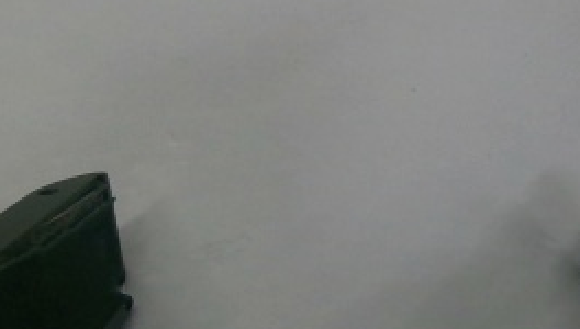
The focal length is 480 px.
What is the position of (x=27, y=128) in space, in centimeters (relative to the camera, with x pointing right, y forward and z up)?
(-5.9, 11.4, 0.8)

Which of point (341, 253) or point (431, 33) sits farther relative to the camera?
point (431, 33)

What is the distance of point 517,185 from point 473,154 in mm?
12

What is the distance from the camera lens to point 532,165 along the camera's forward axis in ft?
0.343

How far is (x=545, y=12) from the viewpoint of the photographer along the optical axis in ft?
0.410

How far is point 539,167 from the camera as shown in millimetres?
104

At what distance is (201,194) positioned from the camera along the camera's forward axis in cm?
10.5

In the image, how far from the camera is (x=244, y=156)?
0.108 m

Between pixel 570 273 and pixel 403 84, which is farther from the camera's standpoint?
pixel 403 84

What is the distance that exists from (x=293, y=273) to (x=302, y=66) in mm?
51

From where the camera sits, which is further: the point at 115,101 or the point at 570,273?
the point at 115,101

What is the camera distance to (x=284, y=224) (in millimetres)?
101

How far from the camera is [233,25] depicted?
12.5 cm

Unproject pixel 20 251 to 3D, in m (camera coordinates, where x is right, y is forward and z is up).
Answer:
(-0.034, 0.062, -0.011)

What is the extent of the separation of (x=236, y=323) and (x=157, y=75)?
62 mm

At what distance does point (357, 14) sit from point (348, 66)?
0.017 metres

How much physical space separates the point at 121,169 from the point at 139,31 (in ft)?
0.126

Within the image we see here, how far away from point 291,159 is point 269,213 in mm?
14

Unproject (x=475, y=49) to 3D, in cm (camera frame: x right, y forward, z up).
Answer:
(4.7, 12.0, 2.9)

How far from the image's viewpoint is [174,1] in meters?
0.129

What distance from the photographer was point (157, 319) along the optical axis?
0.094 meters
